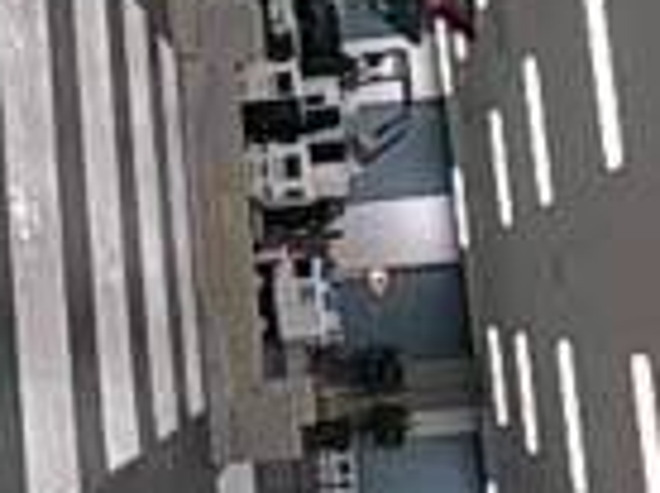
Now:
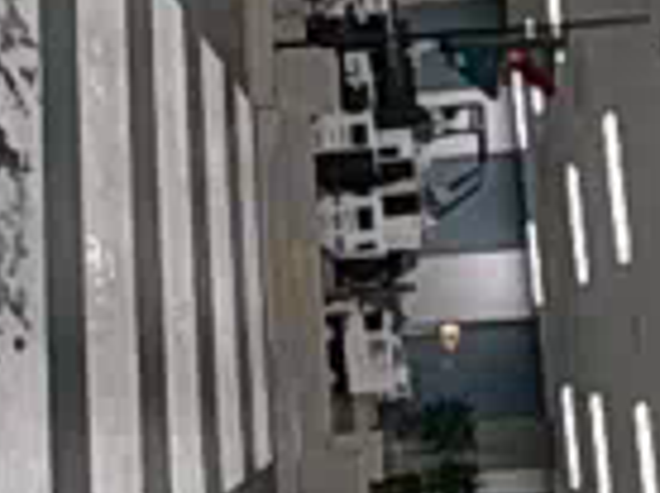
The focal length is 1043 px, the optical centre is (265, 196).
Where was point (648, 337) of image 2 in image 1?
[569, 276]
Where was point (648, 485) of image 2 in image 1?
[571, 419]
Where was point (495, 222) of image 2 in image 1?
[420, 168]
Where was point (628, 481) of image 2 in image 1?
[553, 415]
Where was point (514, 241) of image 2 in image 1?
[439, 187]
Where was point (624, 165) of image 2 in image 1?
[544, 108]
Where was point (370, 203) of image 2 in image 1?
[297, 151]
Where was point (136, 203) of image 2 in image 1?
[60, 154]
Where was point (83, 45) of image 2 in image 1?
out of view
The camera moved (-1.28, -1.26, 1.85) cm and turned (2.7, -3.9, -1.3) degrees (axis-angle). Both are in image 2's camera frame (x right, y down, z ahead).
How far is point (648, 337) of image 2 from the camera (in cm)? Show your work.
In image 1: (569, 276)
Lens distortion: small
With the camera's turn undone = (569, 276) rotated by (-2.7, 3.9, 1.3) degrees = (647, 336)
Disparity in x = 647 - 648 = -1 px, too small to triangulate
Estimated depth ≈ 796.9 cm
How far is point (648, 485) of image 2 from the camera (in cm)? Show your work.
In image 1: (571, 419)
Lens distortion: small
With the camera's turn undone = (571, 419) rotated by (-2.7, 3.9, 1.3) degrees = (648, 485)
Disparity in x = 648 - 648 = 0 px, too small to triangulate
Estimated depth ≈ 832.1 cm
